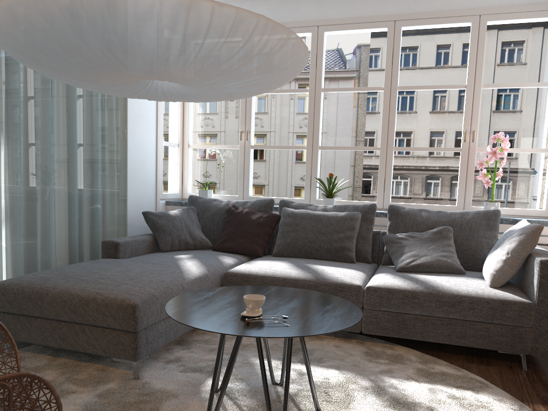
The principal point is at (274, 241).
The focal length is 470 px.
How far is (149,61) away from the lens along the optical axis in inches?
73.9

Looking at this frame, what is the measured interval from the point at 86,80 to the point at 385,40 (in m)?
60.5

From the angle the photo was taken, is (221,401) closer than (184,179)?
Yes

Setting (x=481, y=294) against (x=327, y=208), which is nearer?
(x=481, y=294)

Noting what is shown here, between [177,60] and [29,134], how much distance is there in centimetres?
166

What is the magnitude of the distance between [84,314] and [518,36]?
191ft

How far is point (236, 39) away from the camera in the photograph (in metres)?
1.82

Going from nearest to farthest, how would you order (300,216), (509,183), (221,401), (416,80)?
(221,401) → (300,216) → (509,183) → (416,80)

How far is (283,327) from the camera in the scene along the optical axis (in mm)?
1761

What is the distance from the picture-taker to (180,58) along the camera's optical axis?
6.13ft

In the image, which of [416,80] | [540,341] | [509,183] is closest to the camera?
[540,341]

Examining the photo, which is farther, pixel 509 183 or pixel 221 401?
pixel 509 183

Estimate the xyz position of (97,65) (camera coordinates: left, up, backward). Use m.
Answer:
(0.73, 0.72, -1.94)

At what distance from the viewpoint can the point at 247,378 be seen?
2.42 m

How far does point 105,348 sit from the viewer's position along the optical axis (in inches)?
94.3

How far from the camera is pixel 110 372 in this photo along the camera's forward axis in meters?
2.44

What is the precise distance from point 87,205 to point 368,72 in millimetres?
59225

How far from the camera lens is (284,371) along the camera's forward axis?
7.58 ft

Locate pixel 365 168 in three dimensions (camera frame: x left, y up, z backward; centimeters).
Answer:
(-1145, 908, -5903)

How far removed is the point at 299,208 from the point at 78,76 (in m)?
2.17

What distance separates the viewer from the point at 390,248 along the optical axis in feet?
11.5

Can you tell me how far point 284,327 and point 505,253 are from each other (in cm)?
180

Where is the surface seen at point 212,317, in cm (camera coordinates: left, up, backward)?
(24, -30, -187)
